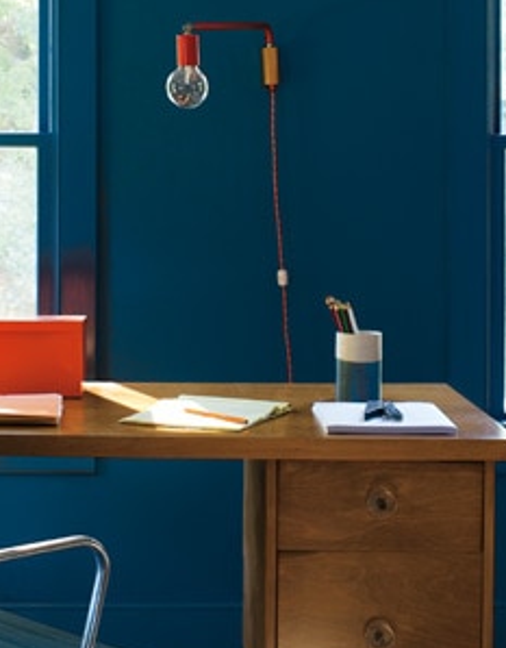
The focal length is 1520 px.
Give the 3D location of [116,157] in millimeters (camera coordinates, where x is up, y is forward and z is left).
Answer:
(421, 3872, 347)

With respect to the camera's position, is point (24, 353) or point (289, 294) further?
point (289, 294)

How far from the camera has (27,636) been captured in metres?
2.46

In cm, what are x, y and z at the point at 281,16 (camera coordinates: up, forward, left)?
(78, 387, -7)

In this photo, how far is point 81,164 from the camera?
12.7ft

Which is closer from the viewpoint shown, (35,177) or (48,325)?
(48,325)

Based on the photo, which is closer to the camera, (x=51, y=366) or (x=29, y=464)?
(x=51, y=366)

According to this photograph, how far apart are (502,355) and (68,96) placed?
130 centimetres

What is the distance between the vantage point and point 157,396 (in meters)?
3.14

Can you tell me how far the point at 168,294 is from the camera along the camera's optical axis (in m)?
3.89

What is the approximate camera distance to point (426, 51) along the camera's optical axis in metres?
3.89

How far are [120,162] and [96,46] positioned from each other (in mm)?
293

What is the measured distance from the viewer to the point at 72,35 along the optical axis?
12.6 feet

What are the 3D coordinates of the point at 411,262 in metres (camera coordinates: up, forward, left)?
(0.16, 3.90, -0.41)

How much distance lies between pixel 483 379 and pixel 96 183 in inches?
43.7

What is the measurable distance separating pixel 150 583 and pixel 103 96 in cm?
125

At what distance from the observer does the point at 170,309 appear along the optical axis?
3886mm

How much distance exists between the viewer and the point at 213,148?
3876 mm

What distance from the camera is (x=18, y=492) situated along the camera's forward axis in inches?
153

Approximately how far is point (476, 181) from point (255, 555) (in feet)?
4.47

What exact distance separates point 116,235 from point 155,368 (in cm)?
35
